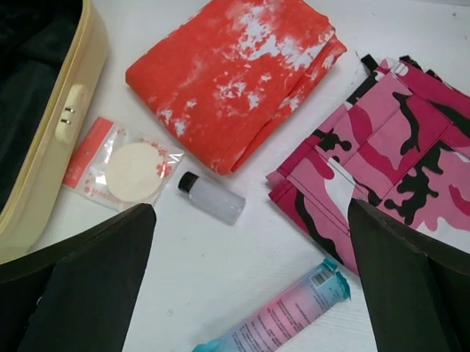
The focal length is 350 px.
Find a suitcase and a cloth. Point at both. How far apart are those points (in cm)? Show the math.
Suitcase: pixel (41, 28), depth ≈ 54.3 cm
Cloth: pixel (232, 73), depth ≈ 50.6 cm
Difference across the image ≈ 31.3 cm
Depth difference = 54.3 − 50.6 = 3.7 cm
Straight-line distance = √(difference across the image² + depth difference²) = √(31.3² + 3.7²) = 31.5 cm
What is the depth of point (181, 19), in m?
0.586
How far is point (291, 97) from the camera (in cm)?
49.5
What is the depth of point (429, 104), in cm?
47.6
